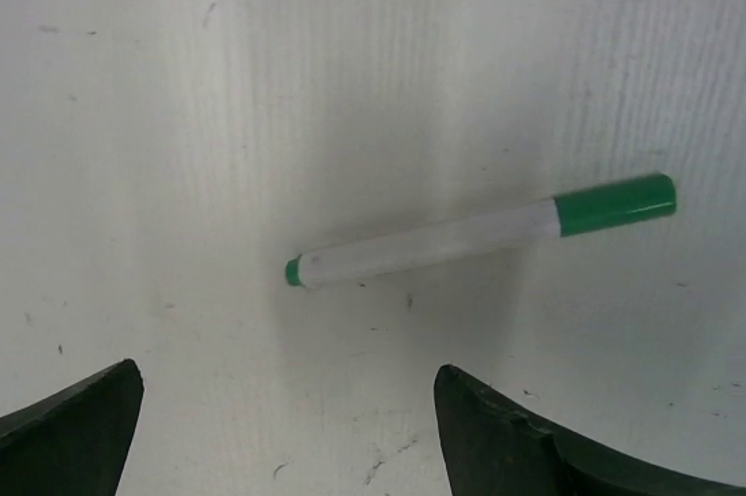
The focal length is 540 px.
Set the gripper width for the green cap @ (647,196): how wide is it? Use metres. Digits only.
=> 0.012
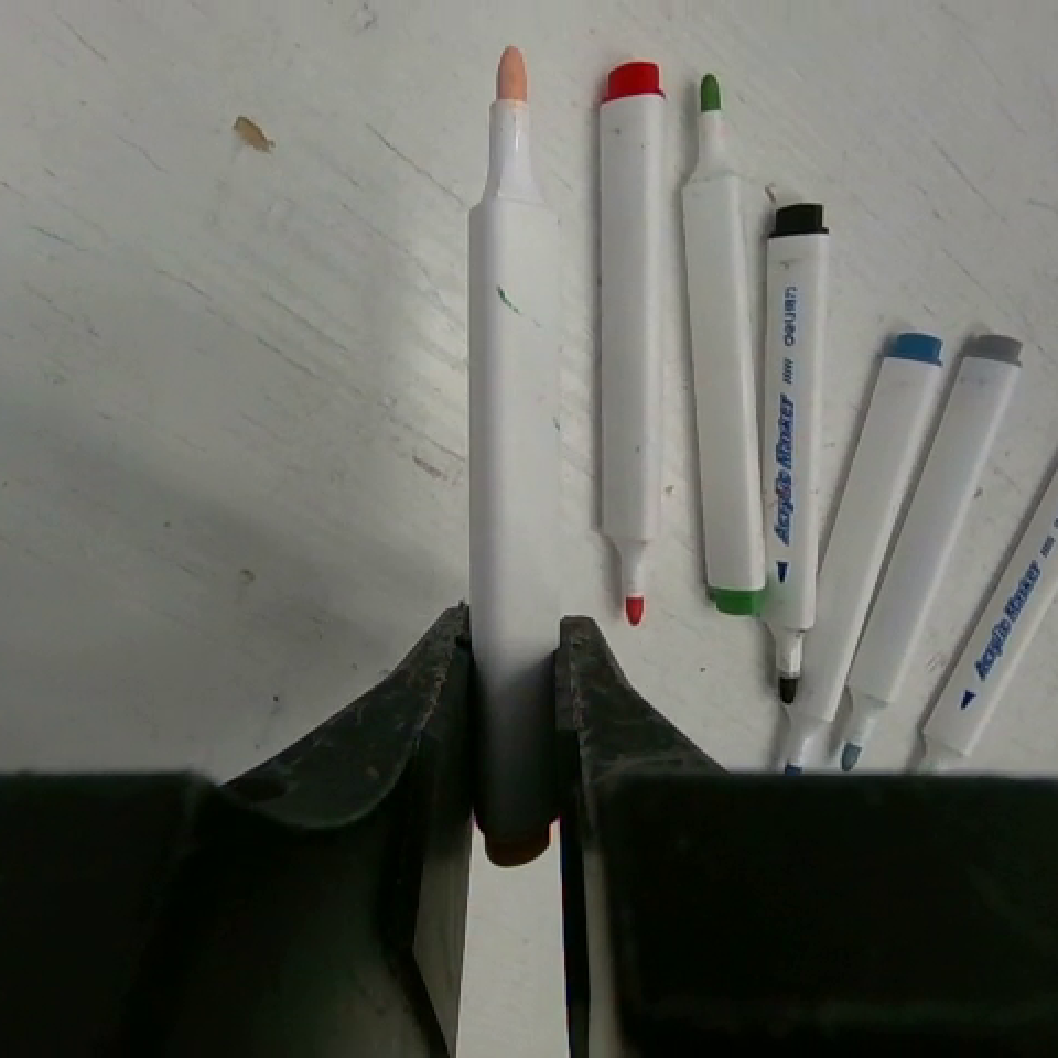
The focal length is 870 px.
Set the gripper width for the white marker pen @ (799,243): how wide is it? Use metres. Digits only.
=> 0.011
